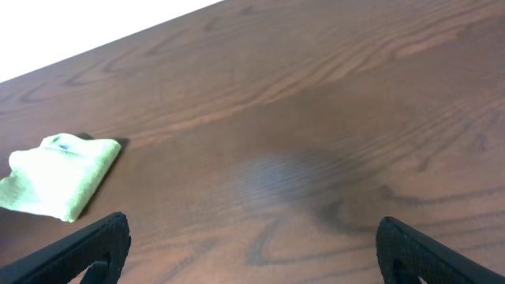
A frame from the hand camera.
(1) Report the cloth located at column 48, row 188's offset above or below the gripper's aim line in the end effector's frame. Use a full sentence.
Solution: The gripper's vertical error to the cloth located at column 48, row 188, expressed in its own frame, is 14.0 cm down.
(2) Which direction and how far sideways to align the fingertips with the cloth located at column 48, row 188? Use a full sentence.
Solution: The off-center distance of the cloth located at column 48, row 188 from the gripper centerline is 28.7 cm to the left.
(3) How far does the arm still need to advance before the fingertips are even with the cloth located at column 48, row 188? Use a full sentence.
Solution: The axial distance from the jaws to the cloth located at column 48, row 188 is 22.4 cm.
